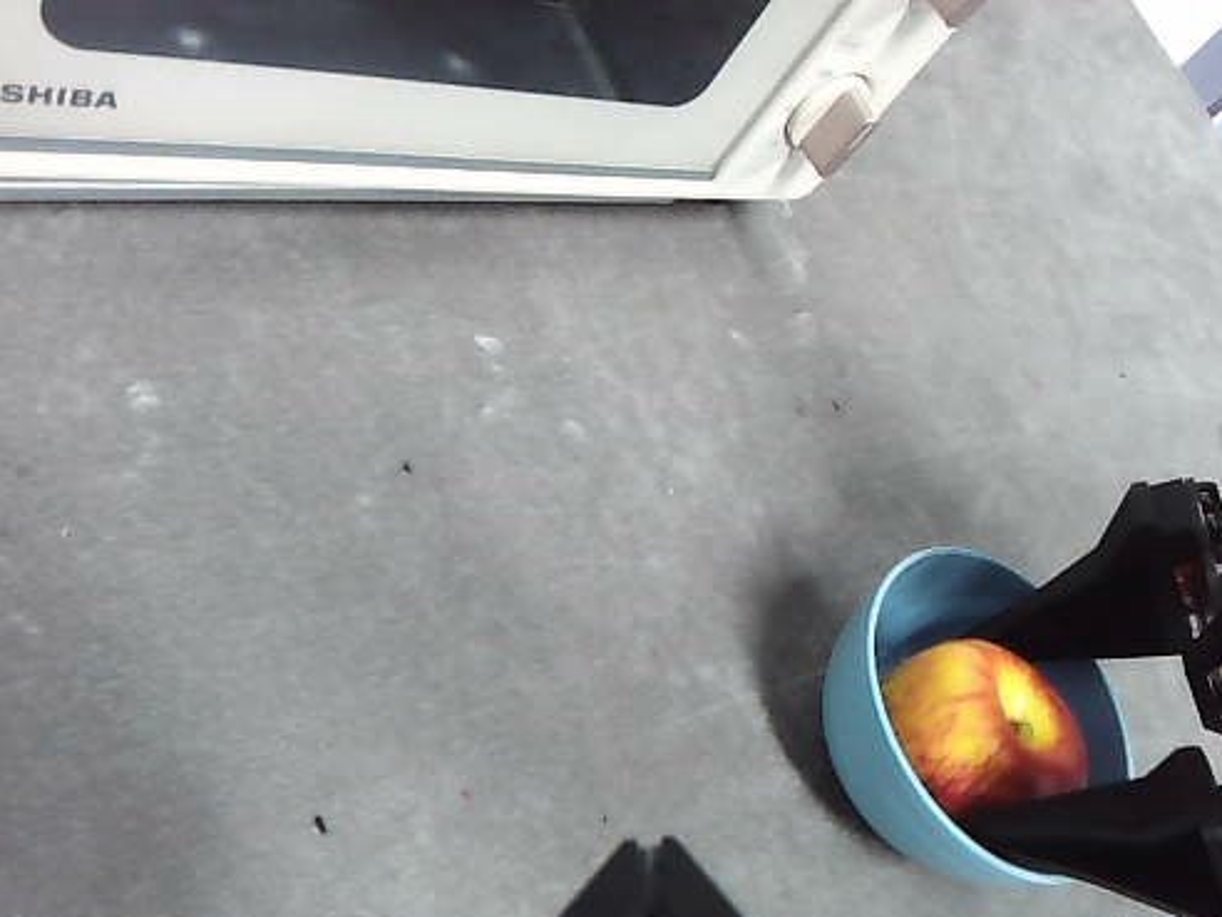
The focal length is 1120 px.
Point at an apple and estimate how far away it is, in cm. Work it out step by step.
Position in the image: (989, 734)
Edges: (944, 643), (1021, 798)
Size in the image = √((1021 − 944)² + (798 − 643)²) = 173 px
Real size ≈ 5.7 cm
Depth = focal length × real size / size in the image = 1120 × 5.7 / 173 = 36.9 cm
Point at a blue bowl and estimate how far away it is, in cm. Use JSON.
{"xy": [945, 590], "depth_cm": 43.0}
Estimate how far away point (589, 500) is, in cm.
40.9
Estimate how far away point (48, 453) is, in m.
0.31
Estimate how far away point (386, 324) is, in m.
0.40
